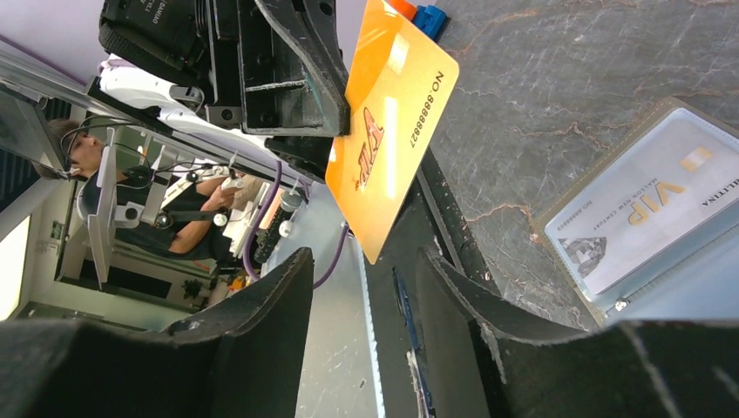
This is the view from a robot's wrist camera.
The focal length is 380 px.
[INFO] the surface at [389, 83] range from camera: 128 millimeters
[INFO] the surface at [596, 104] depth from viewpoint: 250 millimeters
[INFO] 3D distance between the surface at [366, 209] and the surface at [227, 331]: 82 millimeters
